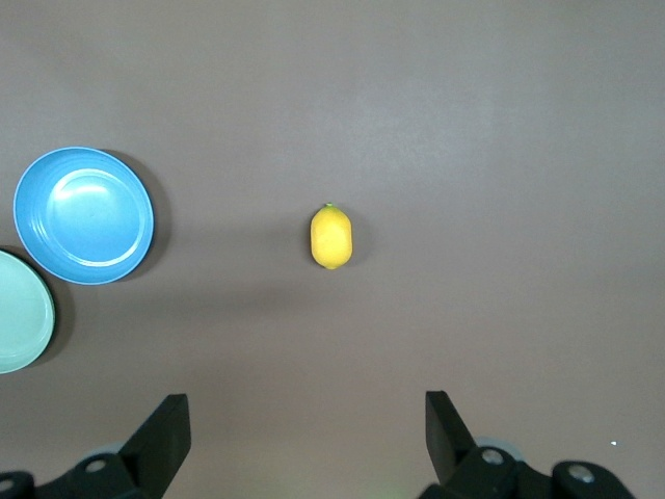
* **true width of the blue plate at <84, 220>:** 197 mm.
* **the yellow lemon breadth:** 55 mm.
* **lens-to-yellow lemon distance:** 537 mm.
